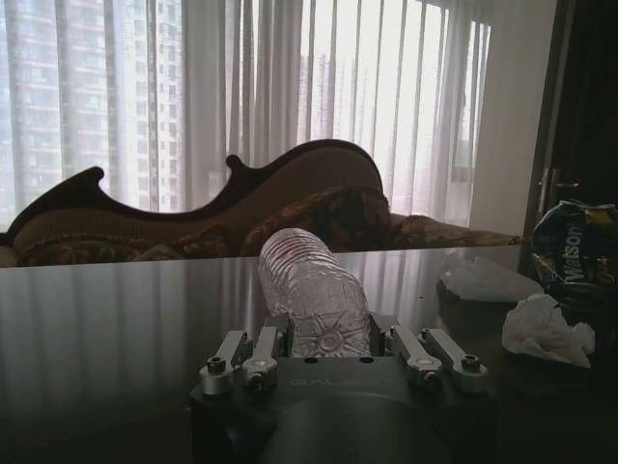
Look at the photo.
Question: Tell me the distance from the viewpoint to pixel column 200, row 141.
Answer: 7 ft.

Question: Say whether pixel column 40, row 34 is located less than 8 ft from the camera that shot this.
Answer: Yep.

Question: need distance pixel column 440, row 188 to pixel column 200, row 141
Answer: 6 ft.

Question: Is the separation between pixel column 180, row 349 and the camera under 0.5 ft?
Answer: Nope.

Question: Along the viewing direction, how far away is pixel column 46, row 156?
Answer: 6 ft.

Question: Distance of pixel column 522, row 25 from the lens?
Answer: 7 ft.

Question: What's the z-distance of pixel column 286, row 73 from the camera?
Answer: 7 ft.

